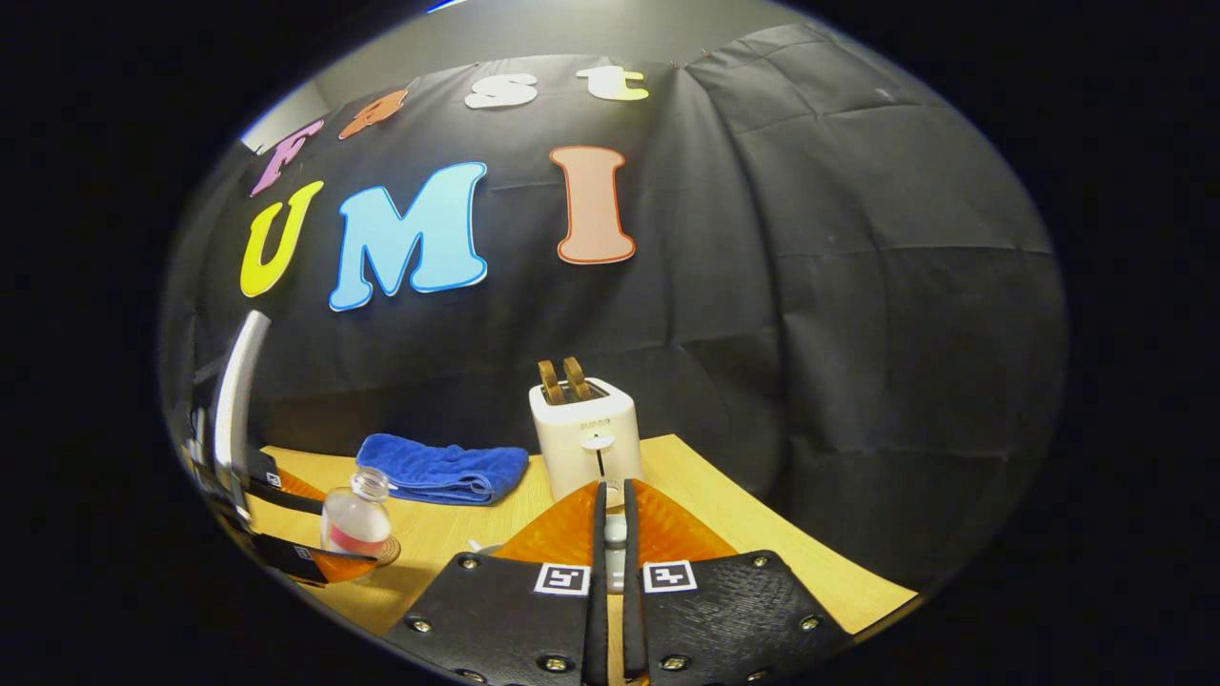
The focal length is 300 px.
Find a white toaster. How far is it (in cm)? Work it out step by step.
Pixel: (586, 427)
Opposite edges: (541, 450), (638, 436)
Size in the image = sqrt((638 - 541)**2 + (450 - 436)**2) = 98 px
True size ~ 12.1 cm
Distance from the camera = focal length * true size / size in the image = 300 * 12.1 / 98 = 37.0 cm
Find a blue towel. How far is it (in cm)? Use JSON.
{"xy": [451, 474], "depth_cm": 41.6}
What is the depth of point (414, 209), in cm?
44.7
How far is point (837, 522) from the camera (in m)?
0.37
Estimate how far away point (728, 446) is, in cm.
61.2
